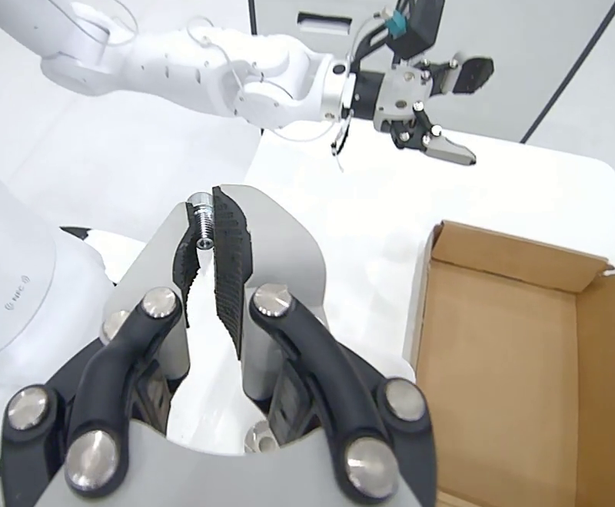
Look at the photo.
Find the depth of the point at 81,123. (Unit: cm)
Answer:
151.7 cm
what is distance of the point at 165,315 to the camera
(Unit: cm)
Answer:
8.3 cm
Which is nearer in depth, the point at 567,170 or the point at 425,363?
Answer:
the point at 425,363
